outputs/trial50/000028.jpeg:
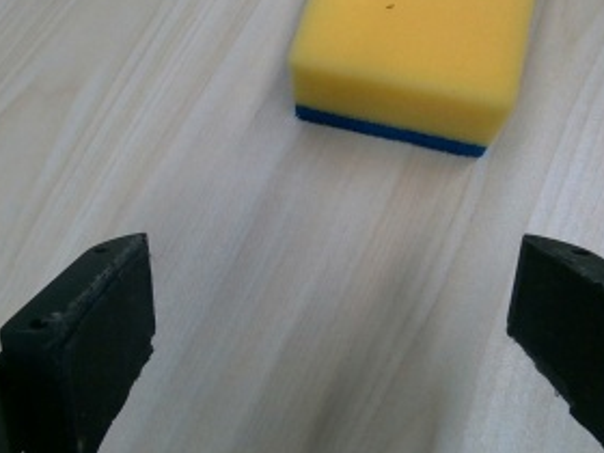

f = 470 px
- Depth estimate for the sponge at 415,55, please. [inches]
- 5.5 inches
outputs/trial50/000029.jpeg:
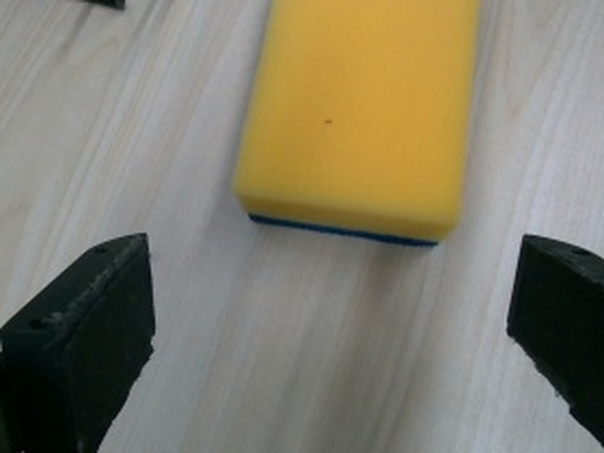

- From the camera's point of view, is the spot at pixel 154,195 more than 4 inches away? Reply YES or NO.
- YES
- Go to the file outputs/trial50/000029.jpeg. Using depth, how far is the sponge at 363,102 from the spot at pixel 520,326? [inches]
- 3.3 inches
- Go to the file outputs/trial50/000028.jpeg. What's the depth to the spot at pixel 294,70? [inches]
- 5.8 inches
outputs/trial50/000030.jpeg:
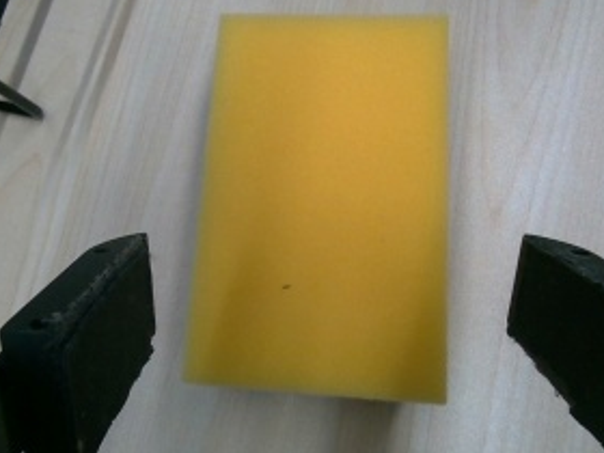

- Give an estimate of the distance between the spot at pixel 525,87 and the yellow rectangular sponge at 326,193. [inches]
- 3.7 inches
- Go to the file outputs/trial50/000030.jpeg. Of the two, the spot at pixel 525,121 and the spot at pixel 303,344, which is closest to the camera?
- the spot at pixel 303,344
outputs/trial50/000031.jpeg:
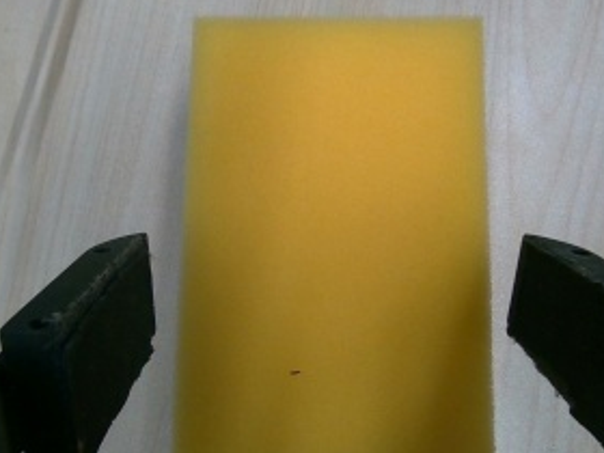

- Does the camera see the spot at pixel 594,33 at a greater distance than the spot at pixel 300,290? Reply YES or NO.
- YES
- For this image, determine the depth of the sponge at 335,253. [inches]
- 4.0 inches
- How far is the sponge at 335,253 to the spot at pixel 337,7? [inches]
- 3.5 inches
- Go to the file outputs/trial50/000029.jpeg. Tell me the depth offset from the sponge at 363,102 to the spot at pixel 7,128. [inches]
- 1.9 inches
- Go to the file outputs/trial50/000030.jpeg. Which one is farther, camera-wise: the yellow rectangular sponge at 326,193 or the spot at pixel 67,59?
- the spot at pixel 67,59
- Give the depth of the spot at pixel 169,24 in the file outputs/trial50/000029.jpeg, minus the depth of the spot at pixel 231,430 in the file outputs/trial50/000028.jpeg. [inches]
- 2.3 inches
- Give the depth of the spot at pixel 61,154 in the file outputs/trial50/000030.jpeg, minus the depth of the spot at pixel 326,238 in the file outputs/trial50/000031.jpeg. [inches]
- 2.8 inches
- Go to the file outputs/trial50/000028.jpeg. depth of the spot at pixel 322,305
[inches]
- 6.1 inches
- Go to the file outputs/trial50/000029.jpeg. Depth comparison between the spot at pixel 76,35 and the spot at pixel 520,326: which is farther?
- the spot at pixel 76,35
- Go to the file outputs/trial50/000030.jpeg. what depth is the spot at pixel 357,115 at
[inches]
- 5.2 inches
